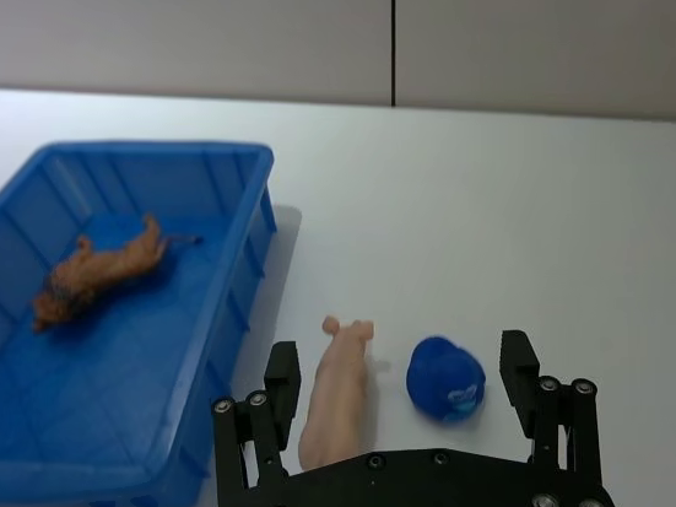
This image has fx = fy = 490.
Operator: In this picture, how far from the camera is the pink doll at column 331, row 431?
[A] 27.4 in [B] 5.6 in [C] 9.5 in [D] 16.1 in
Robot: C
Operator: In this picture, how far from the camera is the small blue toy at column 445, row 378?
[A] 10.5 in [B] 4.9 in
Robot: A
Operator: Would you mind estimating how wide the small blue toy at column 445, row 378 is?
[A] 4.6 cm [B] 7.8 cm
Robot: A
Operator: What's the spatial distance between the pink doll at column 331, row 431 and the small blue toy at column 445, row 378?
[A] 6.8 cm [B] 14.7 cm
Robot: A
